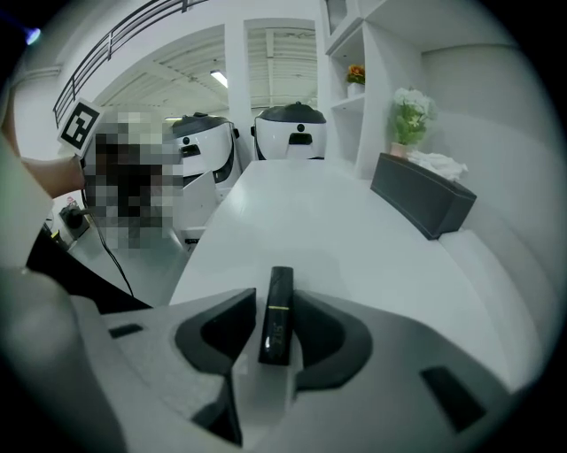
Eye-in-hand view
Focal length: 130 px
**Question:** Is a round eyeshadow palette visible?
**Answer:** no

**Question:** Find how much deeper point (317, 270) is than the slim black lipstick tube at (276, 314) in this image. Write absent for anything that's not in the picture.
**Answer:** 35 millimetres

